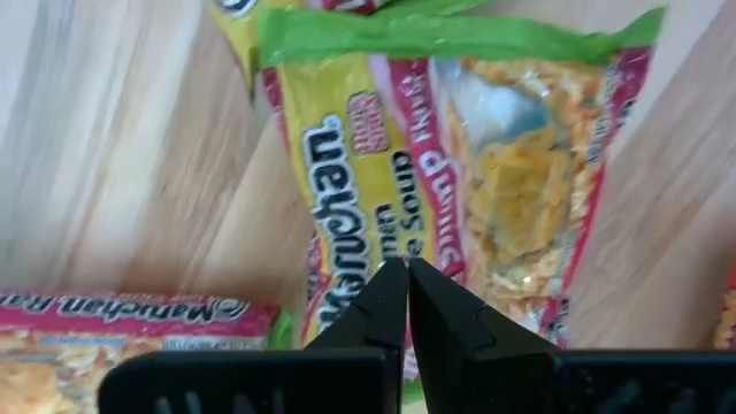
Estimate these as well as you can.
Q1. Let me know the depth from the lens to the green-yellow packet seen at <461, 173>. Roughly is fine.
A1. 0.11 metres

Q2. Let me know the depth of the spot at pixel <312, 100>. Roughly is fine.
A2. 0.11 metres

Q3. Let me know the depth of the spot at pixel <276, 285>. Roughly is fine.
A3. 0.16 metres

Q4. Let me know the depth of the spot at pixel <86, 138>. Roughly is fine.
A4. 0.14 metres

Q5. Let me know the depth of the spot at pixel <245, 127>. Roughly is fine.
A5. 0.14 metres

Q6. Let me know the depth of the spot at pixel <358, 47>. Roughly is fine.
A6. 0.11 metres

